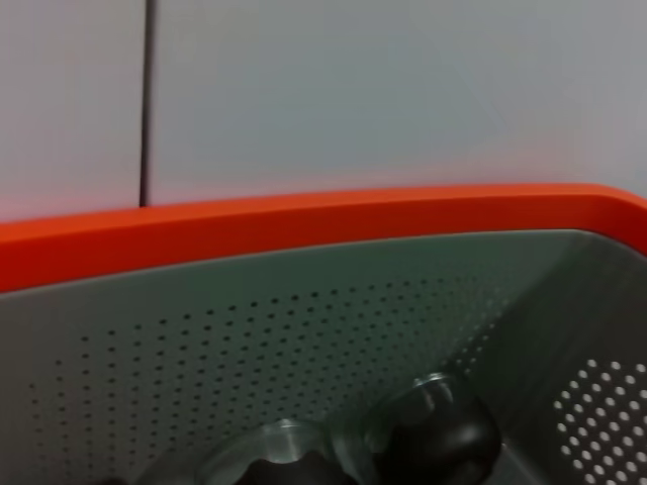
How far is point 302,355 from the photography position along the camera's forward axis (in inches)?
12.23

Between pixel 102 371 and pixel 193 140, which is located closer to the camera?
pixel 193 140

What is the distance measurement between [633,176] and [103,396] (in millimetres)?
305

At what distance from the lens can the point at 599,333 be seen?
0.339 metres

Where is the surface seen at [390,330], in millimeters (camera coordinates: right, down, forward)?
(39, 45, 325)

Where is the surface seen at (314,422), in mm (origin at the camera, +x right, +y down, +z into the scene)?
(-1, 103, 359)

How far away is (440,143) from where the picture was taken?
0.268 meters

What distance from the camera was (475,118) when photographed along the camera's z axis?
0.267 meters

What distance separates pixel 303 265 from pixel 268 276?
16 mm

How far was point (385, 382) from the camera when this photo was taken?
0.358 m

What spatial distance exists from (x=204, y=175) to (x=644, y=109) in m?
0.231

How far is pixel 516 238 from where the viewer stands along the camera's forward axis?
310 mm

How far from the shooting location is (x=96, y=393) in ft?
0.877

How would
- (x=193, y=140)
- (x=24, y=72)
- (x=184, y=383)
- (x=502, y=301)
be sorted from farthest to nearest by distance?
(x=502, y=301)
(x=184, y=383)
(x=193, y=140)
(x=24, y=72)

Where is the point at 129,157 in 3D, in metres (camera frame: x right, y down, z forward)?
(-0.063, -0.030, 0.207)

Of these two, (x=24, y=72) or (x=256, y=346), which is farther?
(x=256, y=346)

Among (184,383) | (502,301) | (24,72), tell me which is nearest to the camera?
(24,72)

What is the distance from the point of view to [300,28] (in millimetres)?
201

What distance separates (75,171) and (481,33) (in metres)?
0.156

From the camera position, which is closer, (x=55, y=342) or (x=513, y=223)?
(x=55, y=342)

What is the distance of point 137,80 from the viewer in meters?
0.190

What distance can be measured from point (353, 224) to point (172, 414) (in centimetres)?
13.1

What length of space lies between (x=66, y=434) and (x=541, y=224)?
0.246 m
